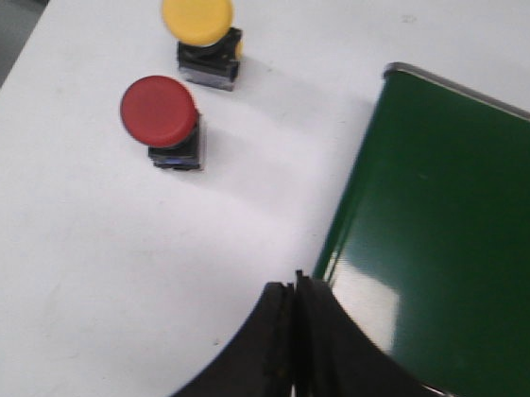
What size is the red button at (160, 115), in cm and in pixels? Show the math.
True size: about 3.8 cm
Edges: (137, 80), (178, 141)
Size in pixels = sqrt((178 - 137)^2 + (141 - 80)^2) = 73 px
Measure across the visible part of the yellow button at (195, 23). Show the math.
True size: about 3.4 cm
Edges: (165, 23), (230, 23)
Size in pixels = 230 - 165 = 65 px
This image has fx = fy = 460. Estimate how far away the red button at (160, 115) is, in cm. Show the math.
Depth = focal length * true size / size in pixels = 460 * 3.8 / 73 = 23.9 cm
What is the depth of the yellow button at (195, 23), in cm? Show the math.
Depth = focal length * true size / size in pixels = 460 * 3.4 / 65 = 24.1 cm
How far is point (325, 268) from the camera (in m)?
0.239
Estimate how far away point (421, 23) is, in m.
0.335
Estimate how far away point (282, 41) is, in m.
0.328
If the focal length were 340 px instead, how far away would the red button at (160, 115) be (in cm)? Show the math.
Depth = focal length * true size / size in pixels = 340 * 3.8 / 73 = 17.7 cm
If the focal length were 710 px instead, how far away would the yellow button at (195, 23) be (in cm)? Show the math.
Depth = focal length * true size / size in pixels = 710 * 3.4 / 65 = 37.1 cm
